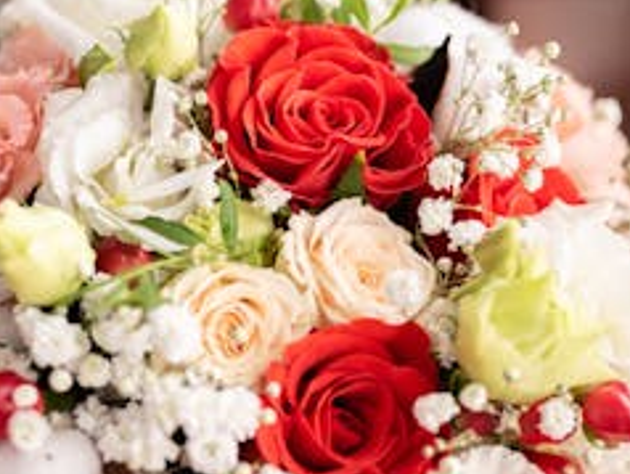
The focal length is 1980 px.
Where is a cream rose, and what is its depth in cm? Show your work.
Pixel: (356, 263)
Edge pixels: (287, 231), (430, 297)
Span in pixels = sqrt((430 - 287)^2 + (297 - 231)^2) = 157 px
True span ≈ 3.7 cm
Depth = focal length * true span / span in pixels = 1980 * 3.7 / 157 = 46.7 cm
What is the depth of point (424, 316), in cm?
47.2
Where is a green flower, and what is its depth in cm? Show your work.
Pixel: (525, 327)
Edge pixels: (477, 247), (562, 390)
Span in pixels = sqrt((562 - 477)^2 + (390 - 247)^2) = 166 px
True span ≈ 3.8 cm
Depth = focal length * true span / span in pixels = 1980 * 3.8 / 166 = 45.3 cm
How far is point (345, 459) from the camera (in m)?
0.455
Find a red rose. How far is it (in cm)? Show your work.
Pixel: (318, 112)
Edge pixels: (215, 67), (427, 160)
Span in pixels = sqrt((427 - 215)^2 + (160 - 67)^2) = 232 px
True span ≈ 5.6 cm
Depth = focal length * true span / span in pixels = 1980 * 5.6 / 232 = 47.8 cm
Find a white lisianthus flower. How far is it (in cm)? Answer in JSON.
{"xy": [628, 329], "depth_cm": 47.3}
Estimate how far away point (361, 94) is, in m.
0.484
